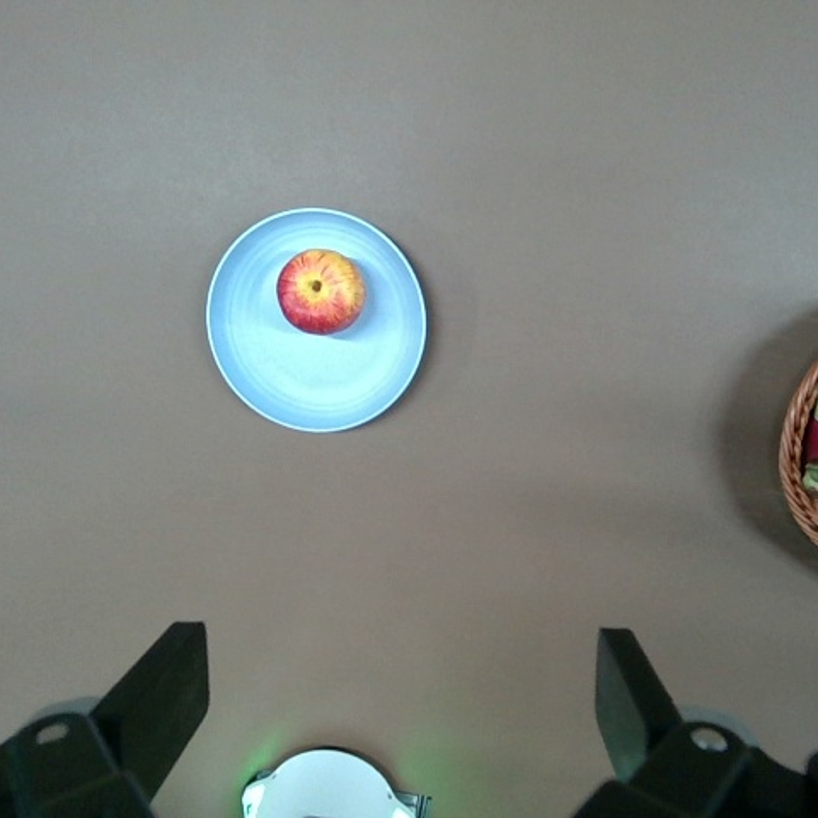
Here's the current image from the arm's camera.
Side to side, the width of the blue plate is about 8 inches.
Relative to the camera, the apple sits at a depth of 21 inches.
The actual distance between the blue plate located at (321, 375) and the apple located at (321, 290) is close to 4 inches.
